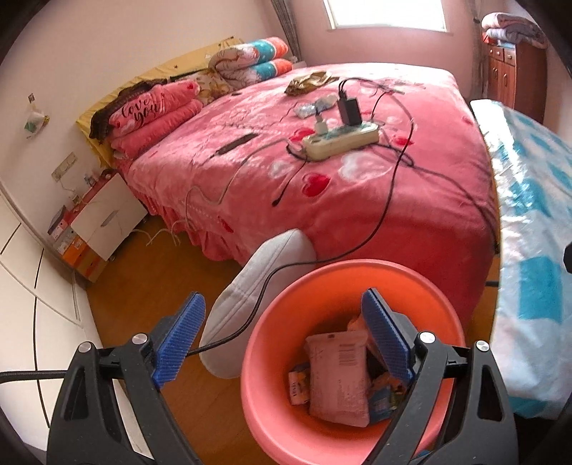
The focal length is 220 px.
Operator: Which is the more distant of the grey cushion at <250, 286> and the power strip at <340, 143>?
Robot: The power strip
Operator: Which is the more distant of the orange bucket at <443, 308> and the point at <420, 316>?
Robot: The point at <420, 316>
Operator: Which is the more distant of the wooden floor at <143, 286> and the bed at <358, 200>?
Robot: The wooden floor
Operator: Which is the more distant of the point at <138, 270> and the white wipes pack at <338, 376>?
Robot: The point at <138, 270>
Operator: Which is the more distant of the point at <131, 307> and the point at <255, 267>?
Robot: The point at <131, 307>
Operator: Which is the more distant of the point at <396, 140> and the point at <385, 97>?
Robot: The point at <385, 97>
Operator: I'd like the distance from the camera to the point at <128, 152>. (Unit: centimeters) A rough figure will do. Say it as you would aloud.
Robot: One hundred three centimetres
Operator: What's the length of the vector from the power strip at <340, 143> to the wooden floor at <143, 286> in centimeters? A rough figure will do. Say it as you would aloud.
Robot: One hundred fourteen centimetres
